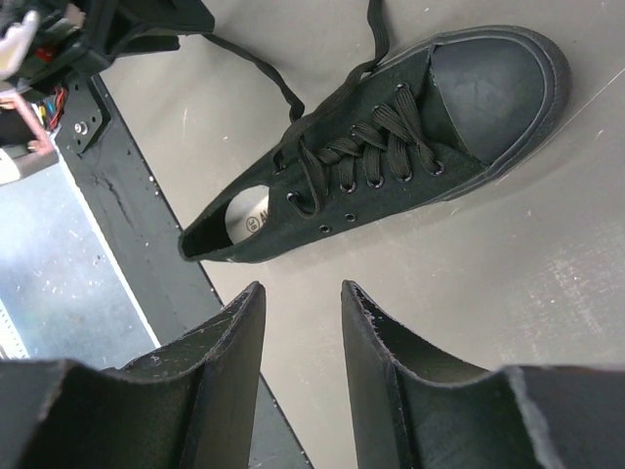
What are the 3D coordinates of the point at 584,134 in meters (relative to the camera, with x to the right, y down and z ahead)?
(0.145, -0.055, 0.202)

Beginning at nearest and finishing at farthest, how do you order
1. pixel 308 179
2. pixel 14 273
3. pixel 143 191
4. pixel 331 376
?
1. pixel 308 179
2. pixel 331 376
3. pixel 143 191
4. pixel 14 273

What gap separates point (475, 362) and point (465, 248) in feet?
0.263

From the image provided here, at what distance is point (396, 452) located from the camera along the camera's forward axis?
6.6 cm

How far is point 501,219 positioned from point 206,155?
0.244m

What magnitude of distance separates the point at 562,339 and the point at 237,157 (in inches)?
10.55

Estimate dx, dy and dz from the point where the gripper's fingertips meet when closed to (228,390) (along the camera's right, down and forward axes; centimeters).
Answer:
(-1.3, 1.1, -7.1)

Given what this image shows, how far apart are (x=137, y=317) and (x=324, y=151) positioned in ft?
1.107

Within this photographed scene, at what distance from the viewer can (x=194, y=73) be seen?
327mm

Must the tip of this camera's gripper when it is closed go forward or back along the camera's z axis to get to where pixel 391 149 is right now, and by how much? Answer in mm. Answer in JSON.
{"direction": "forward", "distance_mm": 56}

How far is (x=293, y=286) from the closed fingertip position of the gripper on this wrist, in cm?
17.8

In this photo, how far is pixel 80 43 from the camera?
0.177 meters

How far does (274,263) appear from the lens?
329mm

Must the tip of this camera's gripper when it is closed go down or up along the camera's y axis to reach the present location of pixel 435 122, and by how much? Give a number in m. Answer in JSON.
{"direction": "up", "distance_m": 0.079}

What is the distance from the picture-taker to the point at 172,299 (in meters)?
0.403

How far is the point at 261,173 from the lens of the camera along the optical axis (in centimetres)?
23.3

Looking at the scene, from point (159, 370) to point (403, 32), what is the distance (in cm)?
24.1

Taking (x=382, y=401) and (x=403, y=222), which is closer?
(x=382, y=401)

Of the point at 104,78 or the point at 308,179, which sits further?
the point at 104,78

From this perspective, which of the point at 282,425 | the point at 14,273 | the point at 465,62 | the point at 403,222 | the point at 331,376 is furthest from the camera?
the point at 14,273

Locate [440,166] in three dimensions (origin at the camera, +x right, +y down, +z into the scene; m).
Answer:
(0.067, -0.037, 0.200)

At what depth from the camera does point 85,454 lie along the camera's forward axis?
3.5 centimetres

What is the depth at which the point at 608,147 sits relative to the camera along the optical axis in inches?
7.81

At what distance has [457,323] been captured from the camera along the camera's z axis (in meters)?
0.260

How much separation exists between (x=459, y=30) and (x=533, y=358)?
200mm

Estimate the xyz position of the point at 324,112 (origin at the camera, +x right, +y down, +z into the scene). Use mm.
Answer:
(7, -74, 228)

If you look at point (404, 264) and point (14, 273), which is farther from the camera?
point (14, 273)
